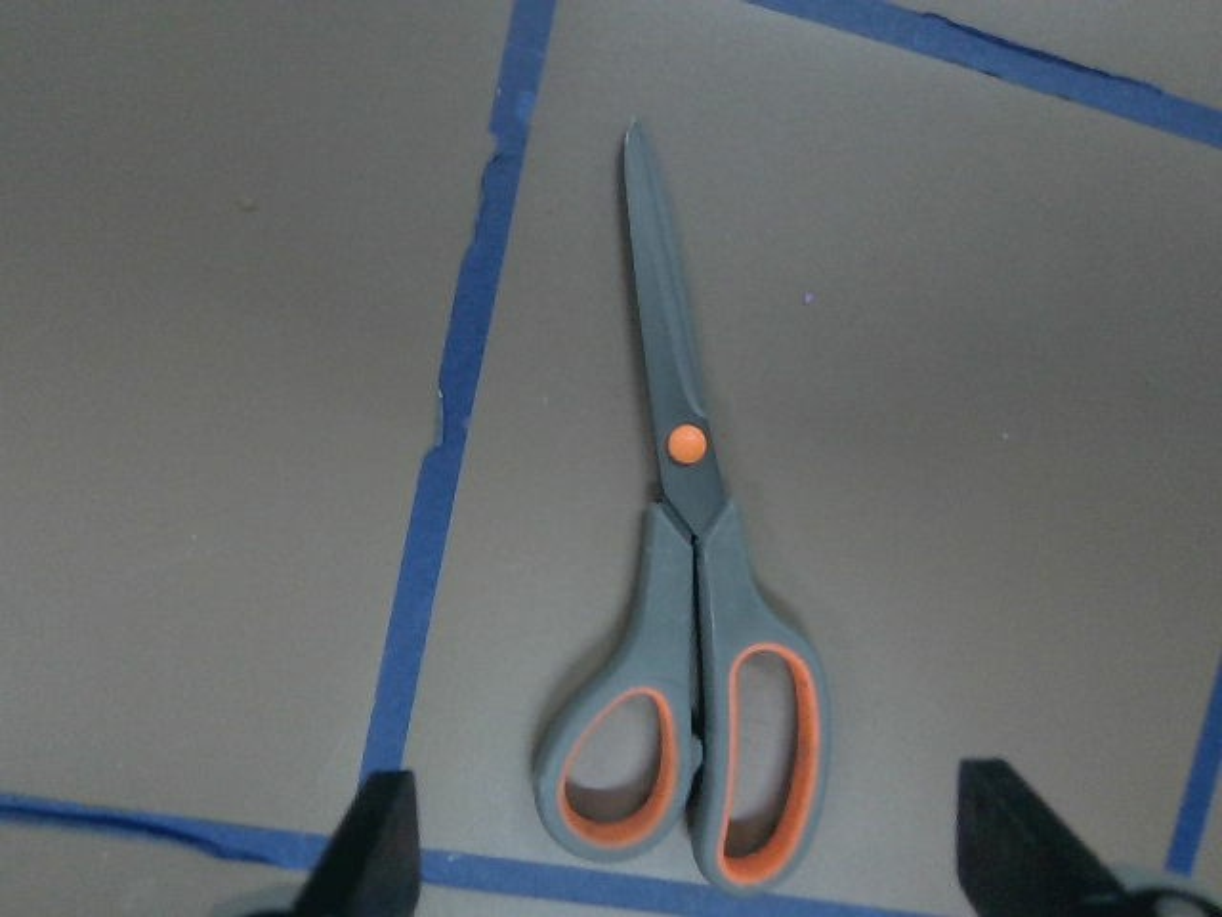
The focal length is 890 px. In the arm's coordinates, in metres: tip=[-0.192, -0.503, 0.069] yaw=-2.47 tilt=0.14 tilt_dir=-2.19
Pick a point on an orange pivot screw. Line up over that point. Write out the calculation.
Orange pivot screw: pixel (684, 444)
Spot straight below the gripper: (628, 666)
Gap right in the image: about 0.015 m
Gap up in the image: about 0.058 m
Image right, in the arm's axes = (cos(yaw), sin(yaw)) = (cos(-2.47), sin(-2.47)) = (-0.783, -0.622)
Image up, in the arm's axes = (-sin(yaw), cos(yaw)) = (0.622, -0.783)
Move = gap right * image right + gap up * image up = 0.015 * (-0.783, -0.622) + 0.058 * (0.622, -0.783) = (0.024, -0.055) m
Target = tip + move = (-0.192, -0.503) + (0.024, -0.055) = (-0.168, -0.558) m
Distance to move = sqrt(0.024^2 + (-0.055)^2) = 0.060 m
Already lined up (within 0.02 m)? 0.060 >= 0.02, so no
